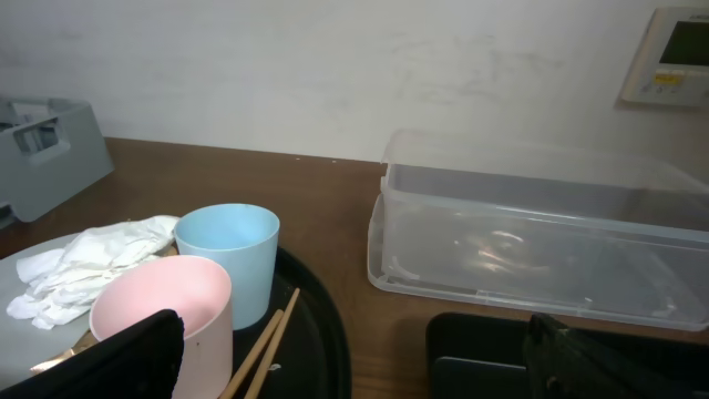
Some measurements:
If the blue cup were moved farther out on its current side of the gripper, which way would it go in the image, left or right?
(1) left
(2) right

1

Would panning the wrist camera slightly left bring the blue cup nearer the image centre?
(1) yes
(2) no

1

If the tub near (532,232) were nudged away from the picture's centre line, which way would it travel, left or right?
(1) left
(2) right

2

